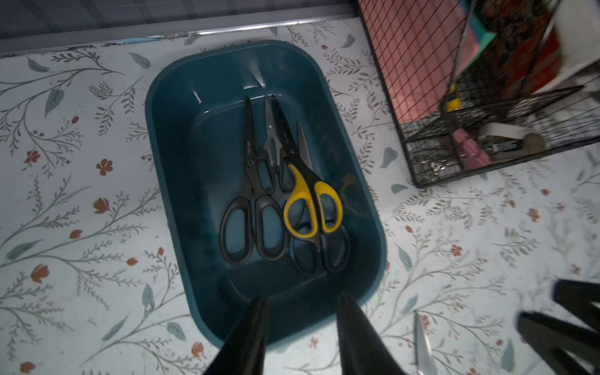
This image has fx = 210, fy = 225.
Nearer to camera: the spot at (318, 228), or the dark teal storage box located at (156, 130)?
dark teal storage box located at (156, 130)
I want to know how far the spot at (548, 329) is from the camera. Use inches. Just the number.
4.2
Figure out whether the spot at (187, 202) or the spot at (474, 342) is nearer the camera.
spot at (187, 202)
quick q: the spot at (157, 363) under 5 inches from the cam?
No
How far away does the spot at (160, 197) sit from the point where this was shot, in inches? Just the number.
8.9
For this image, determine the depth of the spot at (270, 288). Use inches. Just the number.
8.6
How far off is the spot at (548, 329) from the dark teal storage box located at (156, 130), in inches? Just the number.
11.0
